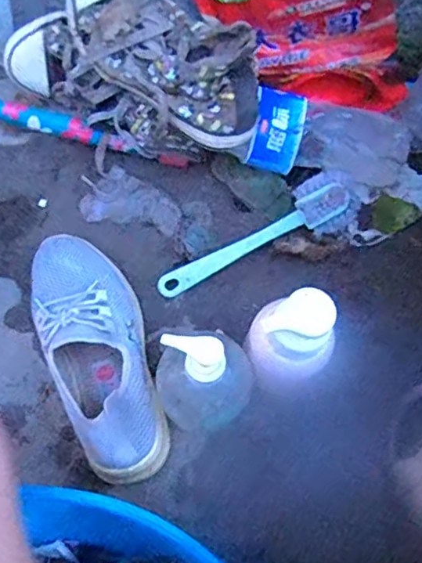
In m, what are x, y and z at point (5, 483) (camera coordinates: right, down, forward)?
(-0.128, 0.126, 0.343)

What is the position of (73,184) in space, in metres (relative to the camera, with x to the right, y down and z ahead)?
(-0.148, -0.103, 0.609)

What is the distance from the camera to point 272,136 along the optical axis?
1.839ft

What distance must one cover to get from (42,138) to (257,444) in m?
0.401

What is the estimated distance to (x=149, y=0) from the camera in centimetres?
55.5

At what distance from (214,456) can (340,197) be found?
27.9cm

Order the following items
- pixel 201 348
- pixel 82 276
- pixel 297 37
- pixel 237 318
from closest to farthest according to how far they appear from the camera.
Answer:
pixel 201 348 < pixel 82 276 < pixel 237 318 < pixel 297 37

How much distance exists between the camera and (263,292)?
1.887ft

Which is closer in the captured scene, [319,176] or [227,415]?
[227,415]

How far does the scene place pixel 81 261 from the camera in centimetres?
53.2

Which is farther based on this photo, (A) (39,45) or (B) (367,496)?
(A) (39,45)

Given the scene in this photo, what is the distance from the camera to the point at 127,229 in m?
0.590

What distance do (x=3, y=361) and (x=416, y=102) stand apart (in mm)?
492

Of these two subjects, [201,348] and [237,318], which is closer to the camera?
[201,348]

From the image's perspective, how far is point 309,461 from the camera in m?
0.536

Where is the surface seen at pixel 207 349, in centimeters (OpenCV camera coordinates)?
(-0.2, 4.7, 38.7)

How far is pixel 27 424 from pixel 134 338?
0.136 m

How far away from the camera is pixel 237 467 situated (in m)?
0.530

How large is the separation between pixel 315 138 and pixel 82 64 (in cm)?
23.6

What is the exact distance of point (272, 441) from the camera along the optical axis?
534 mm

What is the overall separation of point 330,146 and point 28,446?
40.6cm

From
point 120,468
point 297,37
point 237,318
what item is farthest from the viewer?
point 297,37

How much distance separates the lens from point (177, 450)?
0.510 metres
